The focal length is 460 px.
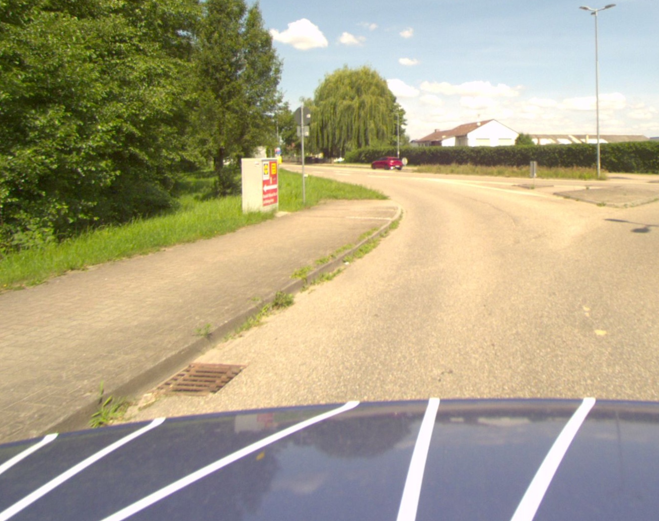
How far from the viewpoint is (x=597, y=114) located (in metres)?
23.2

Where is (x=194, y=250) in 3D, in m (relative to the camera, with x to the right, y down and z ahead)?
(-2.20, -0.24, 8.77)

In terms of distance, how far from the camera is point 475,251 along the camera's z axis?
812 centimetres

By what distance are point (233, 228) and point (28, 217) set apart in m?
3.39

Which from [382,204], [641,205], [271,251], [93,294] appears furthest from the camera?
[382,204]

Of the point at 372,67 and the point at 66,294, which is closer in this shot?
the point at 66,294

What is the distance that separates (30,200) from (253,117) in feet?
44.0

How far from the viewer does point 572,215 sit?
11481 millimetres

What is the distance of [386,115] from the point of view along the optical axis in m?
72.8

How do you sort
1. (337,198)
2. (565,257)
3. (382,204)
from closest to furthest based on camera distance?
(565,257) → (382,204) → (337,198)

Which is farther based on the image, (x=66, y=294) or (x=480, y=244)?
(x=480, y=244)

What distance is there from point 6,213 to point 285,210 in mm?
6025

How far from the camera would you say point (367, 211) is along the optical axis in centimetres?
1411

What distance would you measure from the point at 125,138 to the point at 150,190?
23.2ft

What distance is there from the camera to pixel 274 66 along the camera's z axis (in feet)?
69.8

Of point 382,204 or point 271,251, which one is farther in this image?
point 382,204

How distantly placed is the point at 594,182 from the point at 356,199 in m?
13.9

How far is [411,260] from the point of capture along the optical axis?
794 cm

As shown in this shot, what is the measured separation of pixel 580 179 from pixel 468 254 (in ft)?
67.9

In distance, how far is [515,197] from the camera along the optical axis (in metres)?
17.2

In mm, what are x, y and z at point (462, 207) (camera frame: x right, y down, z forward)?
(4667, -1757, 15405)

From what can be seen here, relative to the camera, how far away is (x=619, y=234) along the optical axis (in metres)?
8.52

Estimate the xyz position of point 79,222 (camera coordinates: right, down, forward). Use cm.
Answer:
(-561, -101, 1240)
